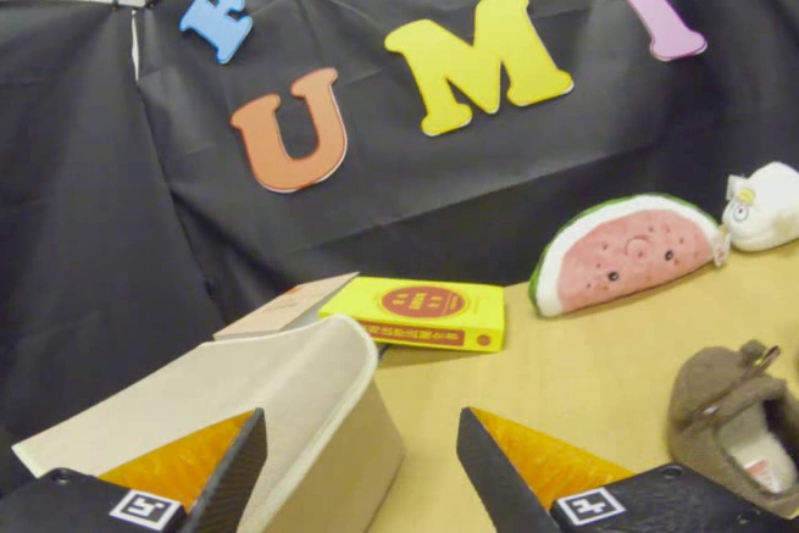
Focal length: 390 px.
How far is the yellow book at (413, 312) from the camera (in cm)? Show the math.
Actual size ≈ 26.2 cm
Edge pixels: (322, 306), (504, 319)
Size in the image = √((504 - 322)² + (319 - 306)²) = 182 px
Distance = focal length × actual size / size in the image = 390 × 26.2 / 182 = 56.1 cm
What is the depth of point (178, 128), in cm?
103.5
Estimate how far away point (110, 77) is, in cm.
96.3
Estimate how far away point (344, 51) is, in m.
0.89
